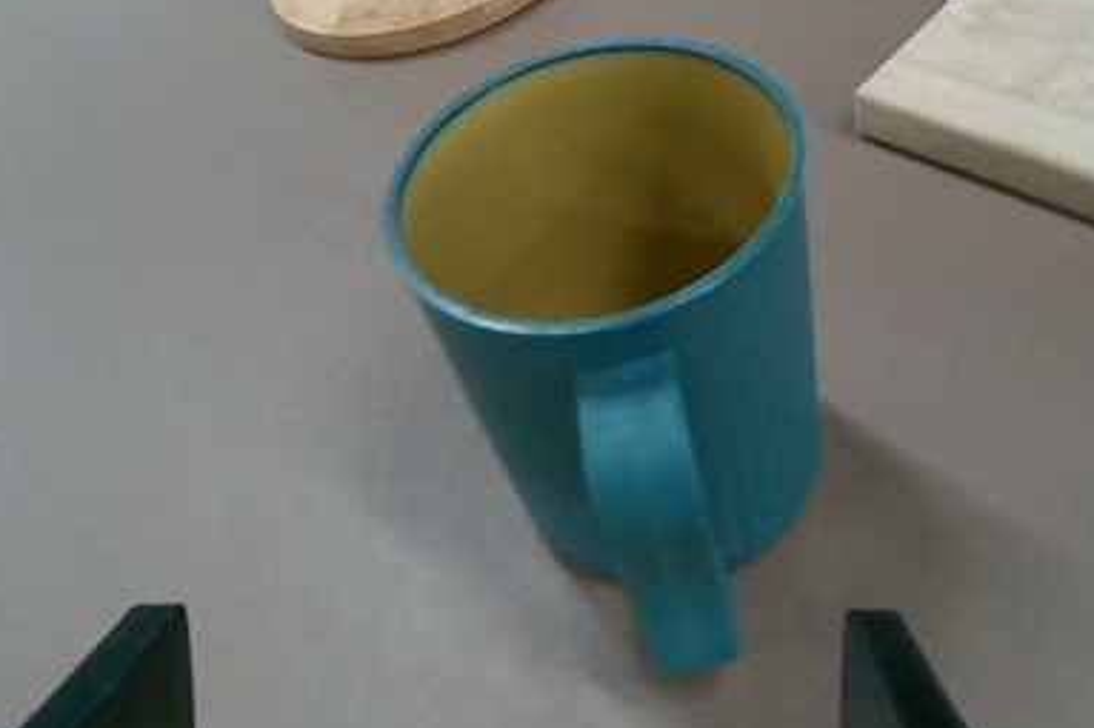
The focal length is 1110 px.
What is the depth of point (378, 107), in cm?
42.1
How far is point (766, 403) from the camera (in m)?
0.220
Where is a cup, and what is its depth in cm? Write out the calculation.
Pixel: (598, 215)
Edge pixels: (530, 61), (778, 534)
Apparent size = √((778 - 530)² + (534 - 61)²) = 534 px
True size ≈ 12.0 cm
Distance = focal length · true size / apparent size = 1110 · 12.0 / 534 = 24.9 cm
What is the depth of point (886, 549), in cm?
25.0
